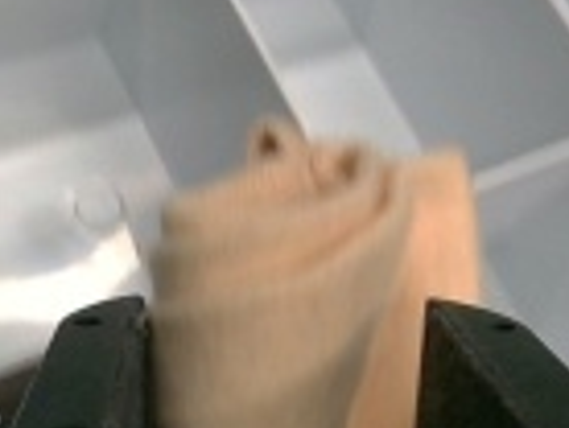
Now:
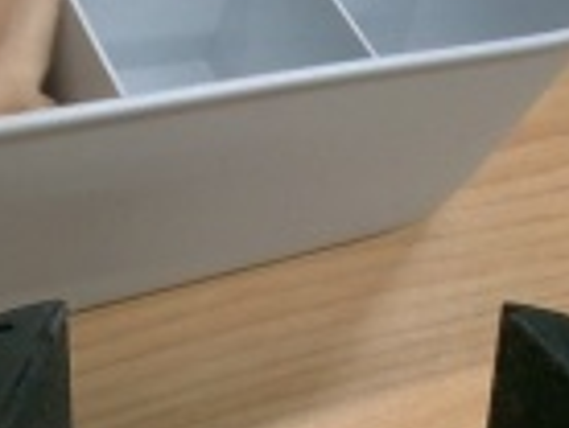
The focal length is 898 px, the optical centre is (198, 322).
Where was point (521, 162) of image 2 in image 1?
out of view
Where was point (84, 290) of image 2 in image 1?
out of view
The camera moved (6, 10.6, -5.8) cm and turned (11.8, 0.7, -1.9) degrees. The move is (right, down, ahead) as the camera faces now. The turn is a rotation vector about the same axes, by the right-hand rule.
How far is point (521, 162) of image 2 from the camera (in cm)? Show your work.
Match in image 1: out of view, so can't triangulate
Depth ≈ 28.2 cm
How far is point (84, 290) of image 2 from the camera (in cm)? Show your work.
Match in image 1: out of view, so can't triangulate
Depth ≈ 19.9 cm
